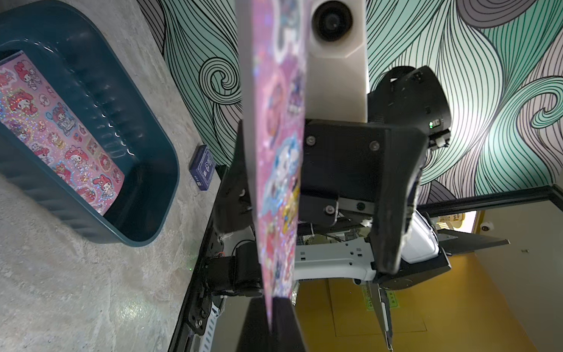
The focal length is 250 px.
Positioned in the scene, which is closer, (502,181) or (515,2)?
(515,2)

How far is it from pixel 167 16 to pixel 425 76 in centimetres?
54.4

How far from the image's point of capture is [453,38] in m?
0.562

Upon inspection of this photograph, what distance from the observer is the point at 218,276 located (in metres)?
0.518

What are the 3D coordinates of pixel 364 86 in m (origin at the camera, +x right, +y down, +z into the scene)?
(0.054, -0.055, 0.167)

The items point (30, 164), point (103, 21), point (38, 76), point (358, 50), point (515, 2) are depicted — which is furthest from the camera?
point (515, 2)

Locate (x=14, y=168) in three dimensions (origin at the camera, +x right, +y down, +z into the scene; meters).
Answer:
(-0.227, -0.006, 0.204)

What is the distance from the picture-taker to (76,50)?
0.279m

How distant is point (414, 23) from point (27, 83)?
25.79 inches

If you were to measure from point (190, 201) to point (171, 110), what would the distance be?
183 millimetres

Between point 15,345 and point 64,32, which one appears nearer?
point 15,345

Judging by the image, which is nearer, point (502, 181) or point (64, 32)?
point (64, 32)

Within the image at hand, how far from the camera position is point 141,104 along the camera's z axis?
332mm

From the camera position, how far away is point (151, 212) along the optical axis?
0.348m

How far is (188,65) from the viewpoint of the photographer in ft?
1.940

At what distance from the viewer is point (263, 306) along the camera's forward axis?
0.087 metres

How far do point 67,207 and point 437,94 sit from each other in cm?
34.9

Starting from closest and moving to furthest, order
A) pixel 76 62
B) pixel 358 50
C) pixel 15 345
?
1. pixel 358 50
2. pixel 15 345
3. pixel 76 62

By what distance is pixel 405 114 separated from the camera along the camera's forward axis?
22.9 centimetres

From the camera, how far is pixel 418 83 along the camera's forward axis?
0.223 m

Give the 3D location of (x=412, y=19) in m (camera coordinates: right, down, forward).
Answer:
(0.275, -0.312, 0.539)

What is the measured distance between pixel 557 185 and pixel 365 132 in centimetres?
96.9

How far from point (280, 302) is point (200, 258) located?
0.496m
